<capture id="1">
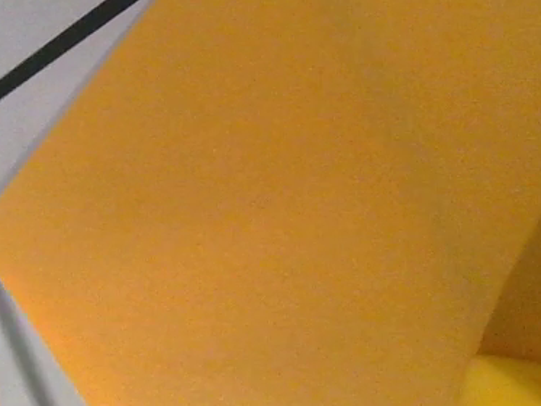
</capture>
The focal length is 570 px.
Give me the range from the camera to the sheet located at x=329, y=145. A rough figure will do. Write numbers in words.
ten centimetres
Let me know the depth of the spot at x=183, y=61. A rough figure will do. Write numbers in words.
ten centimetres
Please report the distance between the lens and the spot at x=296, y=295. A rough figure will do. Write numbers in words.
ten centimetres
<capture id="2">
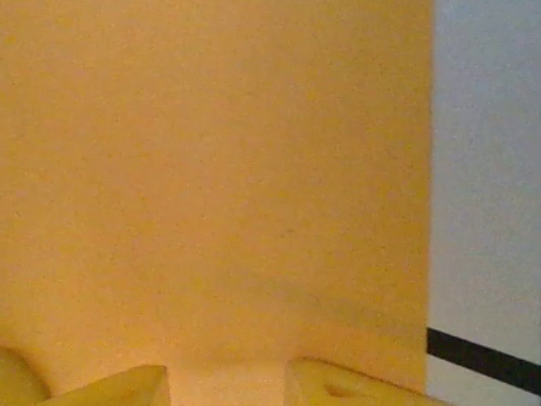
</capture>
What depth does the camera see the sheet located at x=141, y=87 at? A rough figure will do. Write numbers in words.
eleven centimetres
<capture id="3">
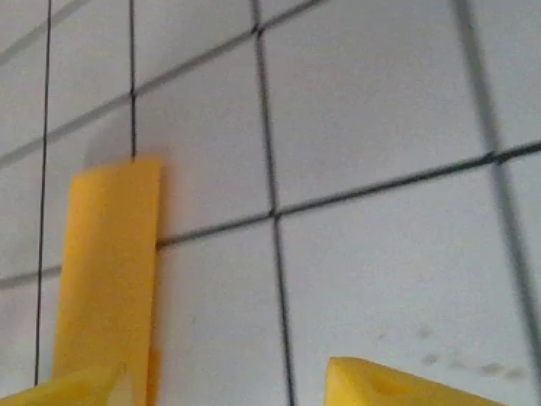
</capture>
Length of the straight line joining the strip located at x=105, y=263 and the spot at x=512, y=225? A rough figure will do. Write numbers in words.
twenty-three centimetres
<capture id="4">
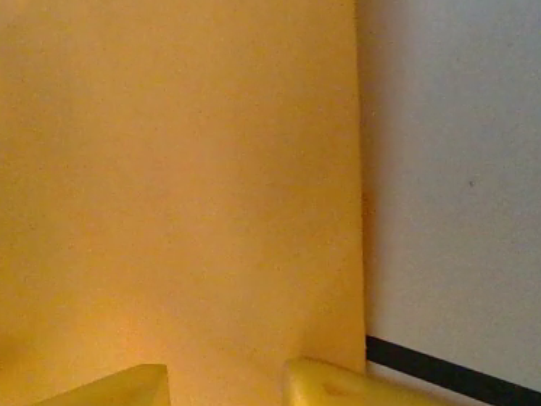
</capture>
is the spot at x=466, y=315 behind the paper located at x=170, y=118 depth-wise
nope
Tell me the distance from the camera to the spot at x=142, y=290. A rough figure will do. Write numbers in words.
eleven centimetres
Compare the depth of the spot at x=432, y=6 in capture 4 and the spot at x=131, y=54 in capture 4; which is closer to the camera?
the spot at x=432, y=6 in capture 4
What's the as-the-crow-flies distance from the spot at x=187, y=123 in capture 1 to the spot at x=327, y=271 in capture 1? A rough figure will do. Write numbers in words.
four centimetres
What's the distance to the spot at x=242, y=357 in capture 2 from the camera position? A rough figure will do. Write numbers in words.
eleven centimetres
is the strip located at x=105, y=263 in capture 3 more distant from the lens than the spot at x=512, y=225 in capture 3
yep
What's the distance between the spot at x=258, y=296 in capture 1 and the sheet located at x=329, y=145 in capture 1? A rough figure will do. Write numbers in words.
three centimetres
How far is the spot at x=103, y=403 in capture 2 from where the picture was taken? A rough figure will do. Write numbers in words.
seven centimetres
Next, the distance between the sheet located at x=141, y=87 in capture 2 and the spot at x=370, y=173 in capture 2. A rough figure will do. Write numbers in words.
five centimetres
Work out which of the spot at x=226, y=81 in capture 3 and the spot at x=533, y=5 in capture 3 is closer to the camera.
the spot at x=533, y=5 in capture 3
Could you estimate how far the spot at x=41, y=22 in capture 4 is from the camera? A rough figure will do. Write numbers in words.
eleven centimetres
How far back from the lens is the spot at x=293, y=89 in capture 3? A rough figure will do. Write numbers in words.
twenty-eight centimetres
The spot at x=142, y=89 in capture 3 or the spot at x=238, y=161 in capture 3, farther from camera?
the spot at x=142, y=89 in capture 3
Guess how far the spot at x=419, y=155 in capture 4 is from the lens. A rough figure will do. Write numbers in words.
seven centimetres
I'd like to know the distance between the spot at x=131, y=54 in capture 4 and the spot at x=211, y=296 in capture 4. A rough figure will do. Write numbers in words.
five centimetres
